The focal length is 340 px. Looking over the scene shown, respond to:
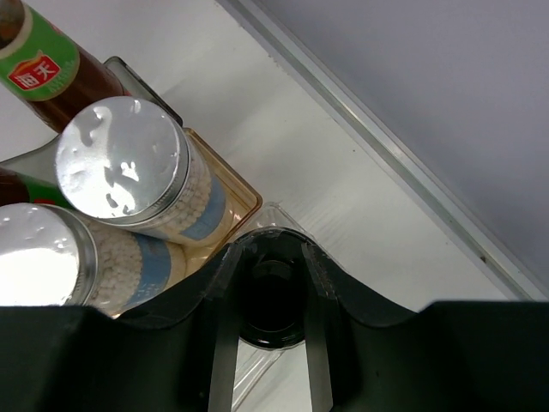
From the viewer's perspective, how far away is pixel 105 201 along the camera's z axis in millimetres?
140

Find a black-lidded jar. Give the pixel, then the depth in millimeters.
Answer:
(273, 299), 119 millimeters

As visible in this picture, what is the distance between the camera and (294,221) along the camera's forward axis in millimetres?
286

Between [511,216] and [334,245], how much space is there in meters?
0.160

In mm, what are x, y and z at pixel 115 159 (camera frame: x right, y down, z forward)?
(-67, -19, 144)

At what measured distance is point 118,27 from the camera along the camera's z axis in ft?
1.079

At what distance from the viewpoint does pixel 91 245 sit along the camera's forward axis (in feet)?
0.478

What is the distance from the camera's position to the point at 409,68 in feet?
0.873

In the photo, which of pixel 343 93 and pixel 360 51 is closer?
pixel 360 51

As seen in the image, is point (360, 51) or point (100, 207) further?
point (360, 51)

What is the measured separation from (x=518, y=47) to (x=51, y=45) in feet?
0.815

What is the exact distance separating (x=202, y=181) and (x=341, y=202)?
148 mm

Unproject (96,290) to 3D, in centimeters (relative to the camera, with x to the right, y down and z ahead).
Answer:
(-7.7, 3.8, 14.7)

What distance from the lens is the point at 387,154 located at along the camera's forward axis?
0.309 meters

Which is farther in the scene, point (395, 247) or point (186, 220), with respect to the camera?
point (395, 247)

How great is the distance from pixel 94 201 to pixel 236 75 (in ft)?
0.706

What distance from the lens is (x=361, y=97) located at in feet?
1.074

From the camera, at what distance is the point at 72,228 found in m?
0.139
